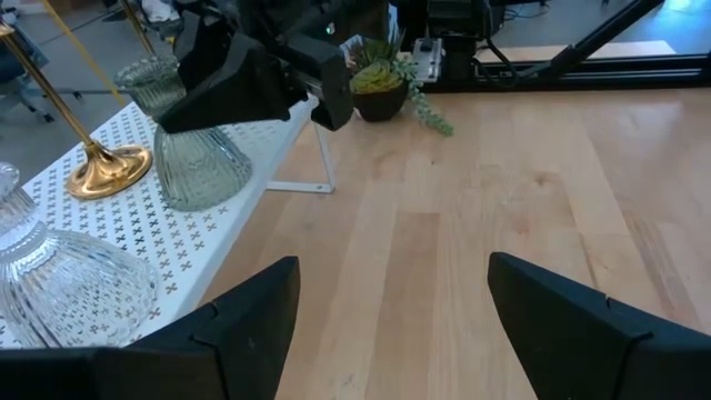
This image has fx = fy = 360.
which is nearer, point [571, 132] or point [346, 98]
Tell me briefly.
That would be point [346, 98].
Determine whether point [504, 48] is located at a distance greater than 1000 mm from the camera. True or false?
False.
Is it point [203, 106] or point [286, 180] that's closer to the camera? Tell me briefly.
Going with point [203, 106].
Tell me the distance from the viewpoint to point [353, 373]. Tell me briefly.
I'd say 291 mm.
